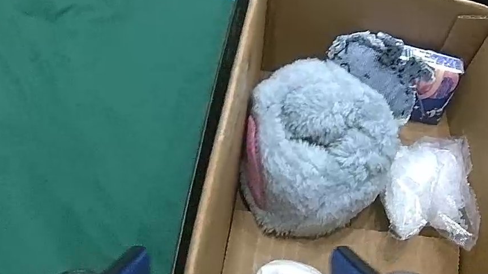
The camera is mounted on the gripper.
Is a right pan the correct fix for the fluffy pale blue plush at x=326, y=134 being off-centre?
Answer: Yes.
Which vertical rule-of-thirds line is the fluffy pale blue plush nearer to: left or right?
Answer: Right.
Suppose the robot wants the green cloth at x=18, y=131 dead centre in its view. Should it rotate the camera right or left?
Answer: Left.
